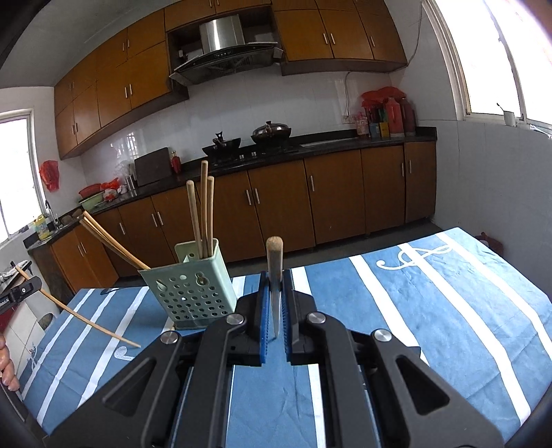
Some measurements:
(1) Which object lies further away from the lens, the spot at pixel (356,342) or the spot at pixel (246,166)?
A: the spot at pixel (246,166)
B: the spot at pixel (356,342)
Solution: A
(2) How far is the spot at pixel (204,140) from the spot at pixel (235,68)?
A: 0.50 m
B: 0.34 m
C: 0.74 m
Solution: C
(3) please estimate depth for the spot at pixel (168,257)
A: 1.62 m
B: 0.36 m
C: 0.59 m
D: 0.98 m
Solution: A
(4) The spot at pixel (204,140) — depth?
A: 1.82 m
B: 3.60 m
Solution: A
(5) If I'm looking through this camera, how far away is the spot at pixel (367,162)?
A: 2.93 m
B: 6.16 m
C: 1.39 m
Solution: C
(6) How far does the camera sit from the spot at pixel (235,68)?
A: 0.31 m
B: 0.67 m
C: 1.45 m
D: 3.16 m
Solution: C
